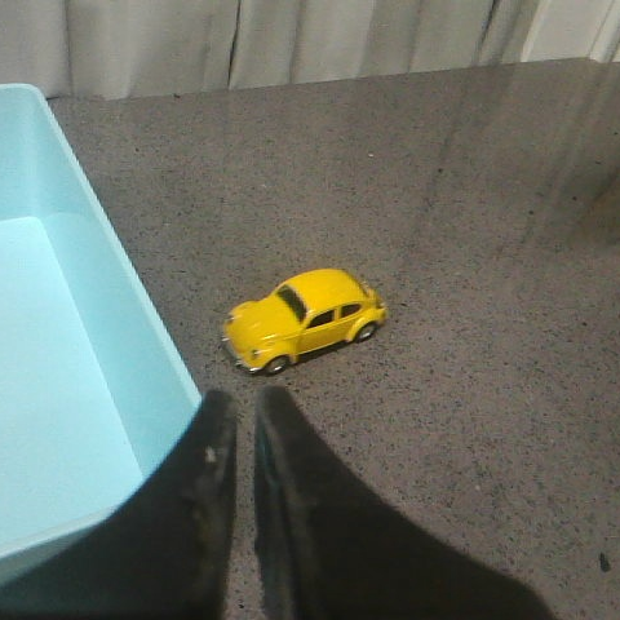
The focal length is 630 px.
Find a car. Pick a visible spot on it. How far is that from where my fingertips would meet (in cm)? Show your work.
Where the fingertips would meet: pixel (242, 464), depth ≈ 11.6 cm
Car: pixel (319, 309), depth ≈ 38.3 cm
Forward = object depth - fingertip depth = 38.3 - 11.6 = 26.7 cm
Right of the fingertips ≈ 4.5 cm
Down from the fingertips ≈ -1.8 cm
Distance = √(forward² + right² + down²) = √(26.7² + 4.5² + (-1.8)²) = 27.1 cm
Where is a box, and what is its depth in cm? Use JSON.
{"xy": [13, 388], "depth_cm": 36.2}
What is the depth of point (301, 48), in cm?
72.0
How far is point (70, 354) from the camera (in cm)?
38.3
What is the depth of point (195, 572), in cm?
5.7
